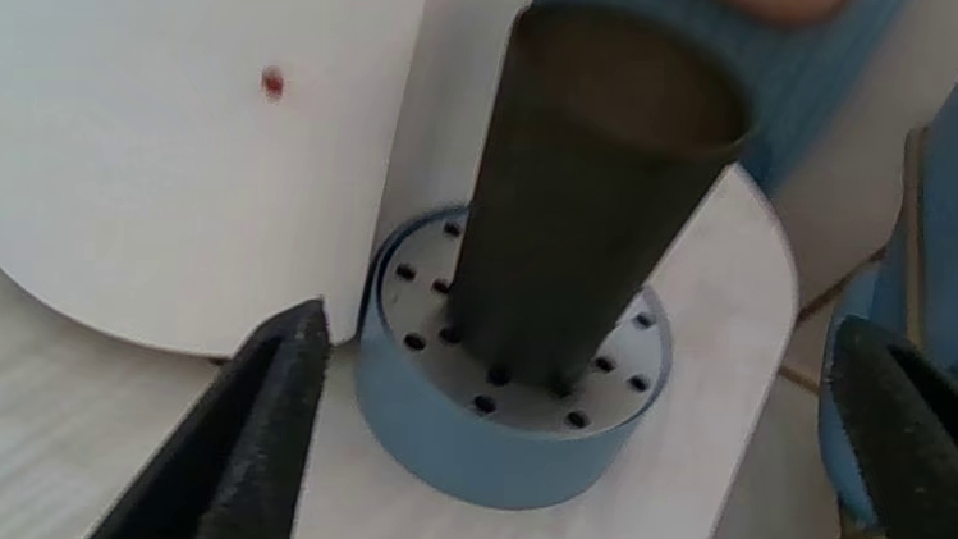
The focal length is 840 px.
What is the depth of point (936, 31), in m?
1.131
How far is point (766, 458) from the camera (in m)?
1.398
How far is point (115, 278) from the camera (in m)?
0.289
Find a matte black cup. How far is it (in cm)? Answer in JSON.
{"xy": [597, 206], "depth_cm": 23.9}
